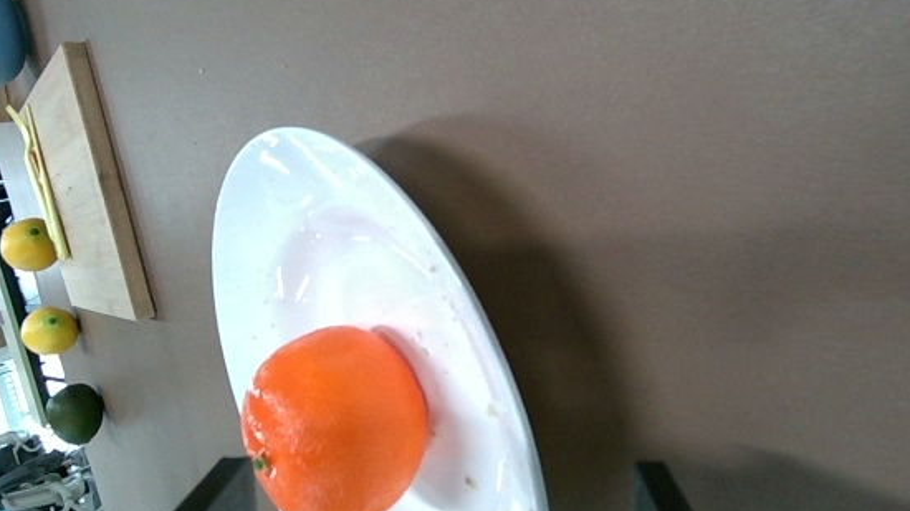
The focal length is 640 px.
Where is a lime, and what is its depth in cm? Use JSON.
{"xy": [75, 409], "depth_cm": 84.0}
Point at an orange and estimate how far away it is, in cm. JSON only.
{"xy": [335, 420], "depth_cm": 21.5}
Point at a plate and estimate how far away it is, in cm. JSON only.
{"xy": [320, 243], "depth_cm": 26.5}
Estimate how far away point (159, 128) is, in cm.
42.5
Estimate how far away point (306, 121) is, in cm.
27.8
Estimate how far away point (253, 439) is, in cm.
22.4
